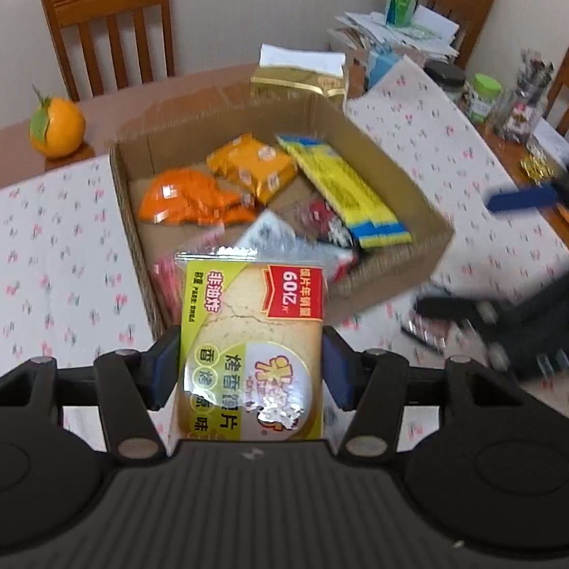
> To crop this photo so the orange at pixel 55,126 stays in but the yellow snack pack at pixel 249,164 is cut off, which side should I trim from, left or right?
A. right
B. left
A
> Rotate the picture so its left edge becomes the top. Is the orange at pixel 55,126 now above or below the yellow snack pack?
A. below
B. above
B
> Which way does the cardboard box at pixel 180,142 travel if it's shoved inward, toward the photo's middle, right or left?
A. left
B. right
B
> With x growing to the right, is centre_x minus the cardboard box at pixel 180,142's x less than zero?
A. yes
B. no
B
